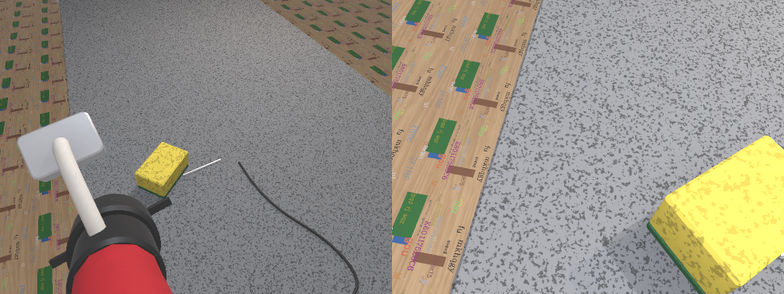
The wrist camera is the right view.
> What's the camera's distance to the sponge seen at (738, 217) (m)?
Roughly 0.213 m from the viewpoint.
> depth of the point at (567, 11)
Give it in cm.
Looks like 35.0 cm.
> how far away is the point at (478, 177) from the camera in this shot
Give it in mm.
Estimated at 1176 mm.
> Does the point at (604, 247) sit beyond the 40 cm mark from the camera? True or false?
false
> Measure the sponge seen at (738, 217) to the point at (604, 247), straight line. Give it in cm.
Roughly 7.5 cm.
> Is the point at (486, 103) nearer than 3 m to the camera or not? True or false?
true
